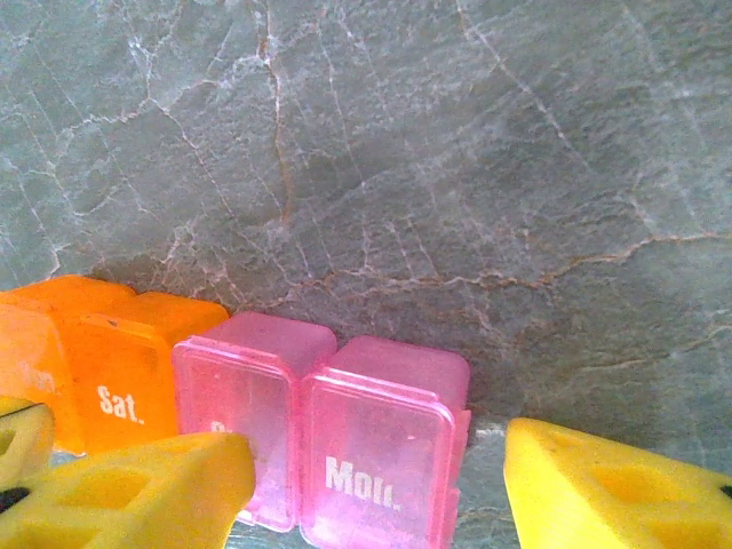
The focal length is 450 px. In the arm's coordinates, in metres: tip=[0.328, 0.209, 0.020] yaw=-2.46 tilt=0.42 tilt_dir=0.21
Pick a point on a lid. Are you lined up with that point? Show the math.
Lid: pixel (384, 435)
Going straight down, the gripper lands at: (372, 438)
Gap right in the image ≈ 0.007 m
Gap up in the image ≈ 0.011 m
Image right, in the arm's axes = (cos(yaw), sin(yaw)) = (cos(-2.46), sin(-2.46)) = (-0.777, -0.630)
Image up, in the arm's axes = (-sin(yaw), cos(yaw)) = (0.630, -0.777)
Move = gap right * image right + gap up * image up = 0.007 * (-0.777, -0.630) + 0.011 * (0.630, -0.777) = (0.001, -0.013) m
New position = tip + move = (0.328, 0.209) + (0.001, -0.013) = (0.329, 0.196) m
Distance to move = sqrt(0.001^2 + (-0.013)^2) = 0.013 m
Lined up (within 0.02 m)? 0.013 < 0.02, so yes
